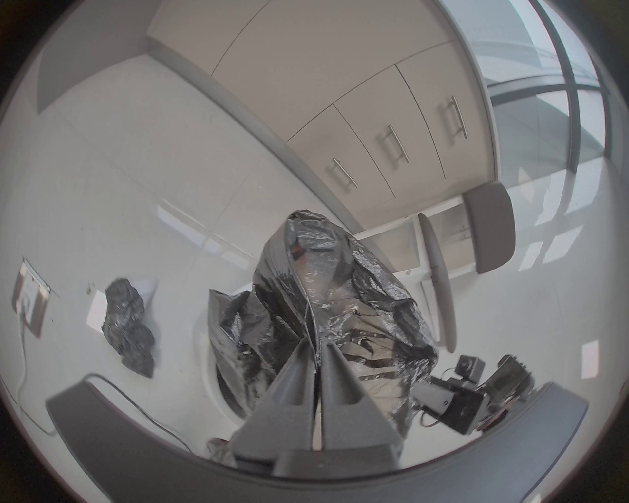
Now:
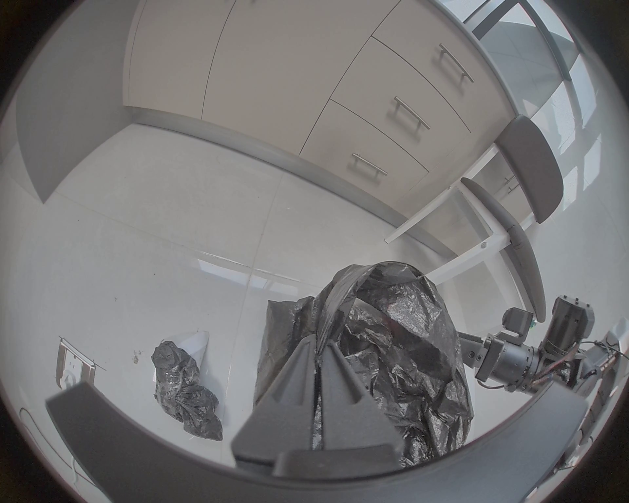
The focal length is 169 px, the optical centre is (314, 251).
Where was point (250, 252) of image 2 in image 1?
[213, 218]
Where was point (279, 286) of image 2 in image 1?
[230, 255]
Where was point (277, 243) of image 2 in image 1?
[239, 216]
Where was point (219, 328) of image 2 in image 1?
[169, 278]
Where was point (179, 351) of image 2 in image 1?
[131, 289]
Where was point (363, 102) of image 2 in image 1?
[361, 118]
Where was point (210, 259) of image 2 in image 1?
[176, 214]
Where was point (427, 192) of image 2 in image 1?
[388, 214]
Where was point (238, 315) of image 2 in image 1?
[188, 271]
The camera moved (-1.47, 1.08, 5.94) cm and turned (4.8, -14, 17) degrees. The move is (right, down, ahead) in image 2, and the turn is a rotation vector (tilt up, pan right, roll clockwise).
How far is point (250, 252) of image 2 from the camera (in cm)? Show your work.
In image 1: (213, 218)
Lens distortion: too large to triangulate
Depth by eye ≈ 41.6 cm
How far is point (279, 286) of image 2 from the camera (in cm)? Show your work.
In image 1: (230, 255)
Lens distortion: small
Without the rotation = (230, 255) rotated by (-4.8, 14, -17) degrees = (282, 285)
Parallax in x = 282 - 279 = 3 px, too small to triangulate
Depth by eye ≈ 41.1 cm
